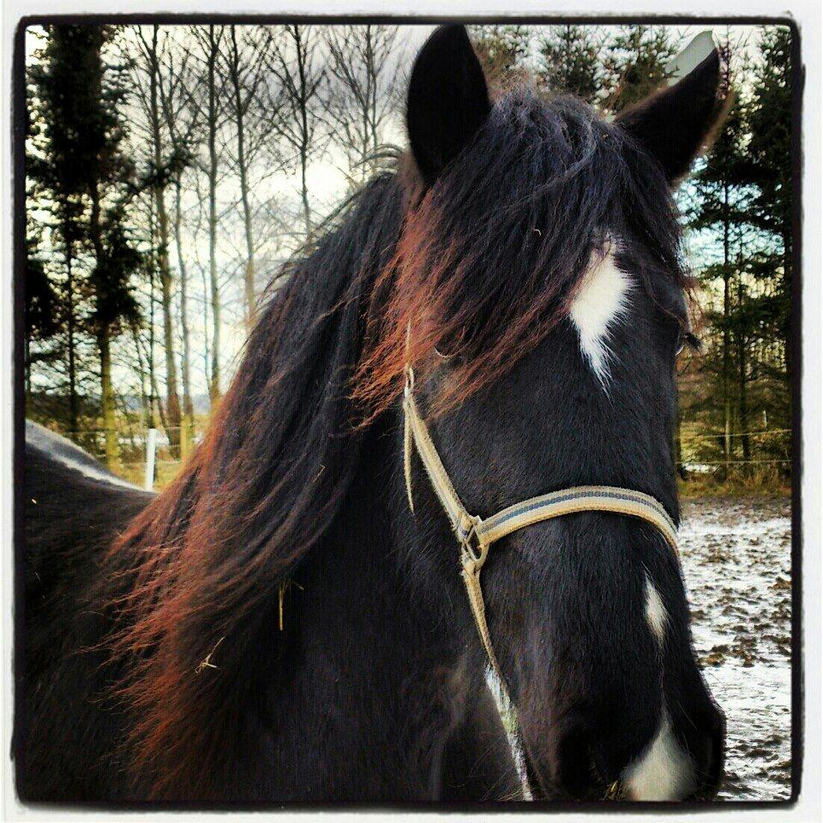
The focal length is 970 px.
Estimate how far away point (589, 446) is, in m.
0.860
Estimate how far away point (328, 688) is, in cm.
99.9
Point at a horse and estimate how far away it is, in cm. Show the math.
Location: (332, 535)
Opposite edges: (170, 799), (716, 55)
Apparent span = √((716 - 170)² + (799 - 55)²) = 923 px
True span ≈ 95.0 cm
Distance = focal length × true span / apparent span = 970 × 95.0 / 923 = 99.8 cm
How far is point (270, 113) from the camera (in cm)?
136.5
